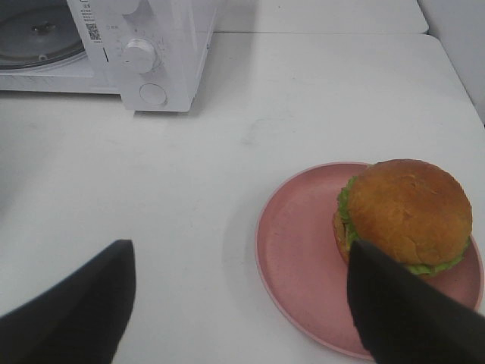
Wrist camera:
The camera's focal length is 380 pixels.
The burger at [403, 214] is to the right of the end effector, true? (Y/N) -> Y
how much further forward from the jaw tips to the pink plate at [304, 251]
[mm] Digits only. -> 227
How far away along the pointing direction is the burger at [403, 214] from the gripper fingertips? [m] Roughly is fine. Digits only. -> 0.17
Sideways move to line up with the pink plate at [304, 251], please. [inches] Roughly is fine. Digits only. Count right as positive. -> +3
